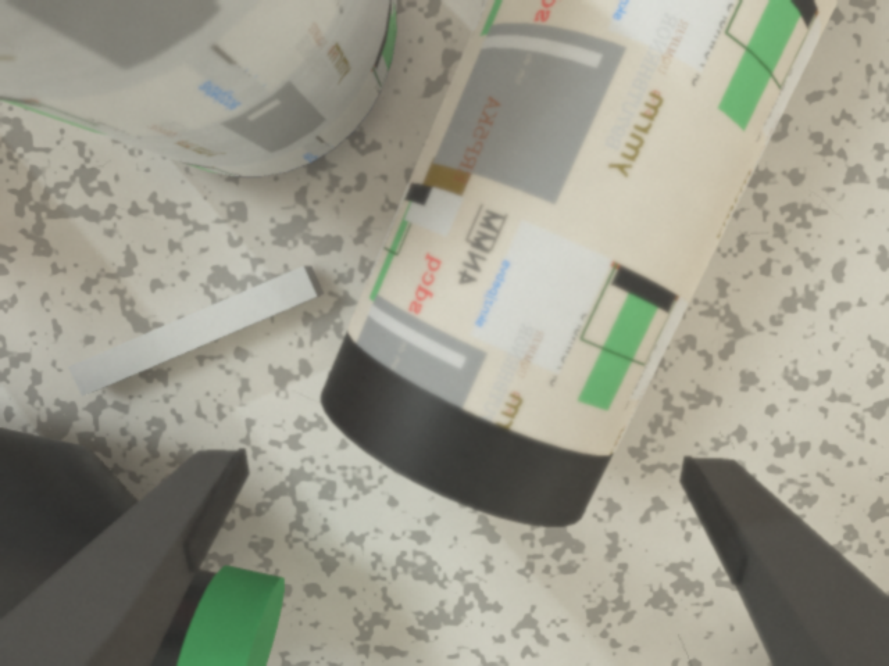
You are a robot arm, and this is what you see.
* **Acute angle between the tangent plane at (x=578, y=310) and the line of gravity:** 78°
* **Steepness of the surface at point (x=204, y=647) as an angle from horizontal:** 30°
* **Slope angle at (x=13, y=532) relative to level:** 63°
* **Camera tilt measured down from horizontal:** 83°
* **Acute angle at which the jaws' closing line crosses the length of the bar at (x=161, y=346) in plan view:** 23°
